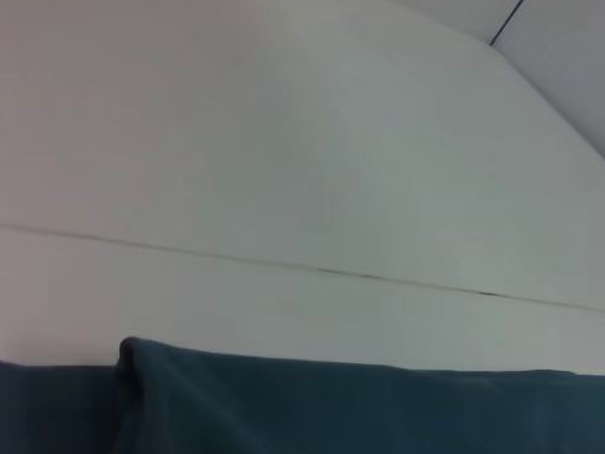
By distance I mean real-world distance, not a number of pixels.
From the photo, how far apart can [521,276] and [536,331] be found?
67mm

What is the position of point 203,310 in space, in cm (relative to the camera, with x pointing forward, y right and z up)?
(36.6, -4.6, -3.9)

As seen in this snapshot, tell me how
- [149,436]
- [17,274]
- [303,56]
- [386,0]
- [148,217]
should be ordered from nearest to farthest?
[149,436], [17,274], [148,217], [303,56], [386,0]

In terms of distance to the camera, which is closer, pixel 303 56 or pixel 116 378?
pixel 116 378

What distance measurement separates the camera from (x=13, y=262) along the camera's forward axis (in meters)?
0.330

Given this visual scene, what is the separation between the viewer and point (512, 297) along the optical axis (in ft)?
1.805

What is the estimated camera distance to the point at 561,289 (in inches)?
23.85

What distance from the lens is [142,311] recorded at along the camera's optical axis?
34.5 cm

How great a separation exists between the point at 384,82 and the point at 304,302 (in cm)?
41.9

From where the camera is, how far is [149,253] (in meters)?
0.380

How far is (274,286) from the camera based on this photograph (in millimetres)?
412

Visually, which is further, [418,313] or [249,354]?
[418,313]

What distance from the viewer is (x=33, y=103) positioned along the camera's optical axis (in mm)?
431

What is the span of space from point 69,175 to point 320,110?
0.279m

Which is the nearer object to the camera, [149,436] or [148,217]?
[149,436]

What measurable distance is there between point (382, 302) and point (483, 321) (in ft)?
0.282

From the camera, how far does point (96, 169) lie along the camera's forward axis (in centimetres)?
41.3

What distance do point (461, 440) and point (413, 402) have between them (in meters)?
0.030

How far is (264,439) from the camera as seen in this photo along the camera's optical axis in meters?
0.301

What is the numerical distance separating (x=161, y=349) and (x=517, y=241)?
41.7cm

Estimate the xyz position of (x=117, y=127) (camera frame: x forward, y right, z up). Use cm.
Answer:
(45.6, -10.4, 5.6)

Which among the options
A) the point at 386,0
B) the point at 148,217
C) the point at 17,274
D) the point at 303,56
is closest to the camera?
the point at 17,274

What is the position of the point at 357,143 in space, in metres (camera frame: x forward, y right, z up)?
(0.625, 0.044, 0.066)
